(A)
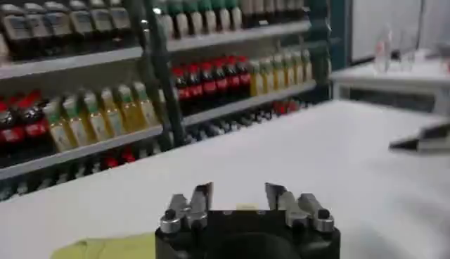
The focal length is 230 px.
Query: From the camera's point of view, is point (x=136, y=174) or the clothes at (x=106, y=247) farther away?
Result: point (x=136, y=174)
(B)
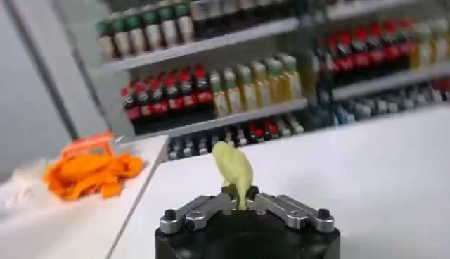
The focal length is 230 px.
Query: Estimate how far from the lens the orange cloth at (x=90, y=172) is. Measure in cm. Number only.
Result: 63.4
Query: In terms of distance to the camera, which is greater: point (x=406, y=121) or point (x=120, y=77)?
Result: point (x=120, y=77)
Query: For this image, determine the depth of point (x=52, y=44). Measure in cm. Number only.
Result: 146.5
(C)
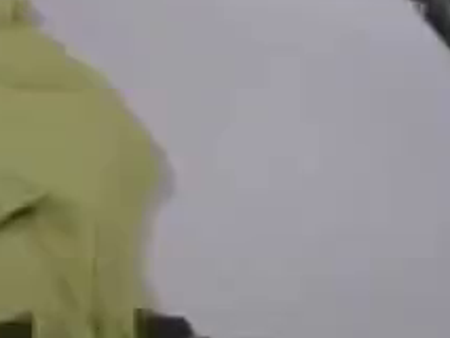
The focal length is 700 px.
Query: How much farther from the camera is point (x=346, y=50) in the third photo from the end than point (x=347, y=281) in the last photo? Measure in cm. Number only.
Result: 195.4
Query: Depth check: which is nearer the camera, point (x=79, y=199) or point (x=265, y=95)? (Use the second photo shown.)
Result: point (x=79, y=199)
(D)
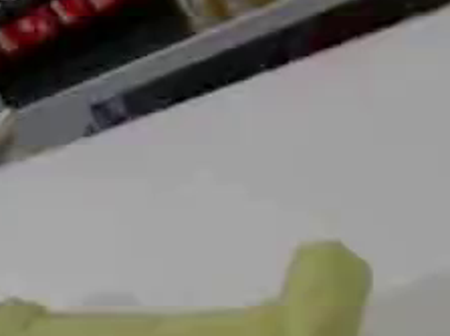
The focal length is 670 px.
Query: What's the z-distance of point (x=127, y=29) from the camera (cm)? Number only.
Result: 116.9
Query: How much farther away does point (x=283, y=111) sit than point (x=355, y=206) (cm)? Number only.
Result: 15.1
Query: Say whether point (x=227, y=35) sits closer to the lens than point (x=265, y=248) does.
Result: No
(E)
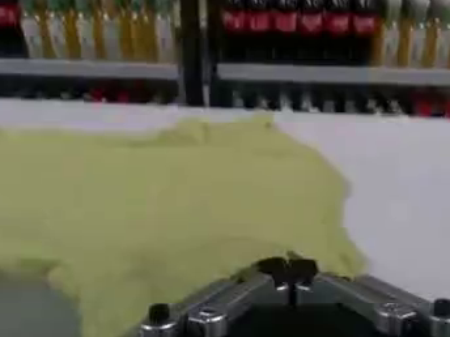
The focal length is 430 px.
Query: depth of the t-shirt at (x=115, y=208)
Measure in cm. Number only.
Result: 49.0
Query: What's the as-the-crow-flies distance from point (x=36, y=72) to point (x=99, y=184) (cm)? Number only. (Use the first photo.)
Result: 64.2
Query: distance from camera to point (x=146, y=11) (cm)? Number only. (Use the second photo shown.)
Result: 99.2
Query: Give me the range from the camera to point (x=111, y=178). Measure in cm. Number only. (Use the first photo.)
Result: 53.6
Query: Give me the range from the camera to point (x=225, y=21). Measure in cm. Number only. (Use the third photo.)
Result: 59.7
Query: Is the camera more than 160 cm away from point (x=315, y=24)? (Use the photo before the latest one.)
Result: No
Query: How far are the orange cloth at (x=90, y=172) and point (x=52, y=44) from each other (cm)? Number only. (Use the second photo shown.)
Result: 129.4
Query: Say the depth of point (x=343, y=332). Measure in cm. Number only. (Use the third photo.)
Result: 33.2
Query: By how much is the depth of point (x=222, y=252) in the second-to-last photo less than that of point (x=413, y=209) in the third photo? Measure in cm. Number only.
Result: 7.4
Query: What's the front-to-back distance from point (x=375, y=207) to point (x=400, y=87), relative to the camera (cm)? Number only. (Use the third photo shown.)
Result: 14.0
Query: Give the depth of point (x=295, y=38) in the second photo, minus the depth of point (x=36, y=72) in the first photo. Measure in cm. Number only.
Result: 21.4
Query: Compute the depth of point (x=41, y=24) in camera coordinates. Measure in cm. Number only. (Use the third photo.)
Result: 52.2
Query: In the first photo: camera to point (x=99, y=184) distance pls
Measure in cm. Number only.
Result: 52.0
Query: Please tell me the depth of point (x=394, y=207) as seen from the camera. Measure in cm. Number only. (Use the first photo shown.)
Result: 32.7
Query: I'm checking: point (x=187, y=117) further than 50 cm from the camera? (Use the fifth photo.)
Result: Yes
